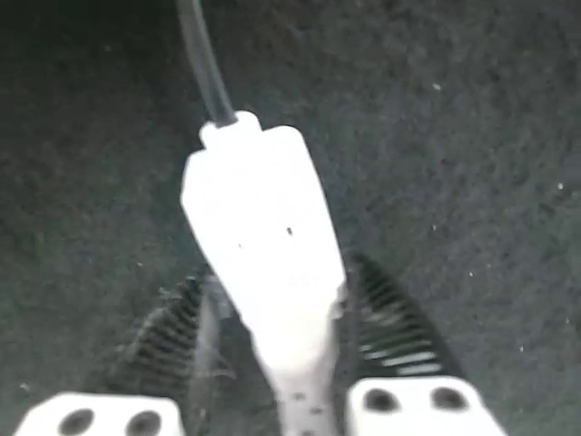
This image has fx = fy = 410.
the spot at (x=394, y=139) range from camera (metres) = 0.11
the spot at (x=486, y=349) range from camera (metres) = 0.15
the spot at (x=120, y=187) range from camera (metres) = 0.11
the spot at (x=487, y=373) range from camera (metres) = 0.16
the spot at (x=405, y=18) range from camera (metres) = 0.10
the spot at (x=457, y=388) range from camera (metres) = 0.08
